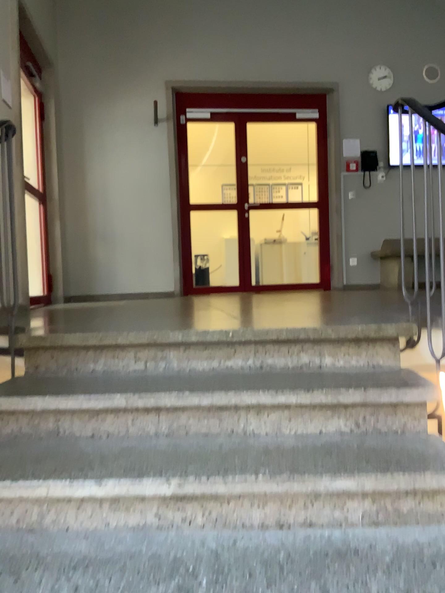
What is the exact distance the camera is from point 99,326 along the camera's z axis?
7.31 ft

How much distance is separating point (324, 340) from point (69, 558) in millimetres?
1194

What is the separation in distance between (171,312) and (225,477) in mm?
1397

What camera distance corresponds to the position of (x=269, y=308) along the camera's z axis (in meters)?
2.51

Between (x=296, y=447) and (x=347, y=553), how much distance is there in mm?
350

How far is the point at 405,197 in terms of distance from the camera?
1.99 meters

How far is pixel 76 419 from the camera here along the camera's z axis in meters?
1.75

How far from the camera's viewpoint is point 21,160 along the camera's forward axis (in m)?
2.31

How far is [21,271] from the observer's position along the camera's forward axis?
2.24 meters

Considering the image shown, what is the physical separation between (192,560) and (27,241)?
1.60 metres

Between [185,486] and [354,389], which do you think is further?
[354,389]

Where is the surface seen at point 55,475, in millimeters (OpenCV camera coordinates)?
(-480, 536, 1439)

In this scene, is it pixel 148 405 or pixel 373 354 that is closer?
pixel 148 405

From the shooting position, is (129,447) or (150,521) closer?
(150,521)

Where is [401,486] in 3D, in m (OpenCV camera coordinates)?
(0.50, 0.55, 1.39)

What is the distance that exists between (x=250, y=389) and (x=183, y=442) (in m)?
0.32

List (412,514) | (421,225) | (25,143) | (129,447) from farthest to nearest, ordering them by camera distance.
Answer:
(25,143)
(421,225)
(129,447)
(412,514)

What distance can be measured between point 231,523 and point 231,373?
0.64 metres

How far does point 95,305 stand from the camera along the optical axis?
3.00m

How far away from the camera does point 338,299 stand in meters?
2.54

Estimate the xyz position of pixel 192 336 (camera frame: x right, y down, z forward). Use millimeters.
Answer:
(-117, 185, 2002)

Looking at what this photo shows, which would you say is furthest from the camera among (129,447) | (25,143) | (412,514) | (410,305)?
(25,143)

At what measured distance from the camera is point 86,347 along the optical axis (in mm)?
2076
